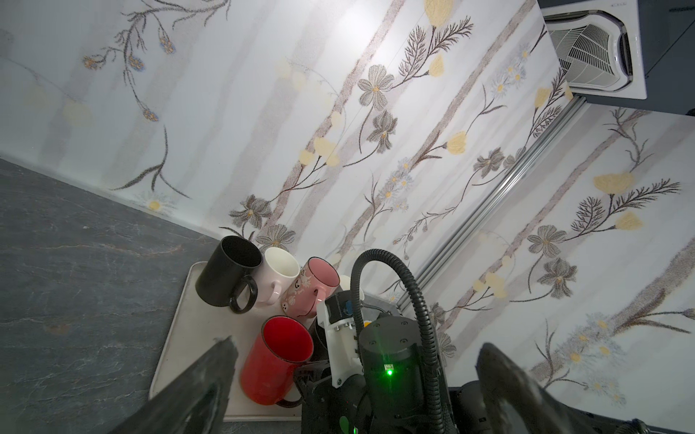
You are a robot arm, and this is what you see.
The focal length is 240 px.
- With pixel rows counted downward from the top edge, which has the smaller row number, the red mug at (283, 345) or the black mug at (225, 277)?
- the black mug
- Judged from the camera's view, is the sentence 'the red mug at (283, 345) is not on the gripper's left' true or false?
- false
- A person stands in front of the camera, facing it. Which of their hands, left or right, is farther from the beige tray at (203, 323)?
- left
